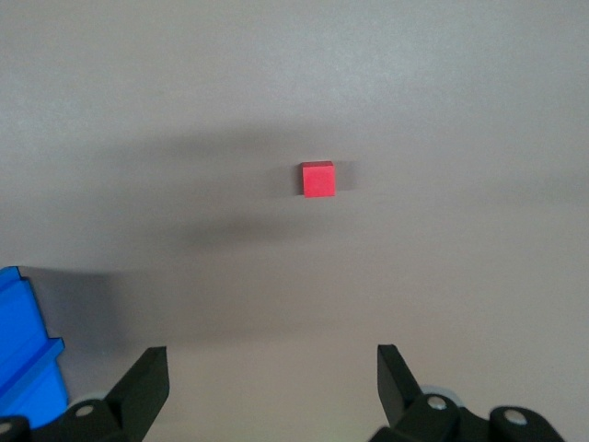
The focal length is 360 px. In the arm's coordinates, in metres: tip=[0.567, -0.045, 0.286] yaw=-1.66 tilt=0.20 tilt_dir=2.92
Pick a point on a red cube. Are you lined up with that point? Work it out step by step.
Red cube: at (319, 172)
Going straight down, the gripper lands at: (291, 198)
Error right in the picture ≈ 0.034 m
Error up in the picture ≈ 0.037 m
Picture right, in the arm's axes = (cos(yaw), sin(yaw)) = (cos(-1.66), sin(-1.66)) = (-0.089, -0.996)
Picture up, in the arm's axes = (-sin(yaw), cos(yaw)) = (0.996, -0.089)
Move = error right × picture right + error up × picture up = 0.034 × (-0.089, -0.996) + 0.037 × (0.996, -0.089) = (0.034, -0.037) m
New position = tip + move = (0.567, -0.045) + (0.034, -0.037) = (0.601, -0.082) m
Length of the move = √(0.034² + (-0.037)²) = 0.050 m
Lined up (within 0.02 m)? 0.050 ≥ 0.02, so no
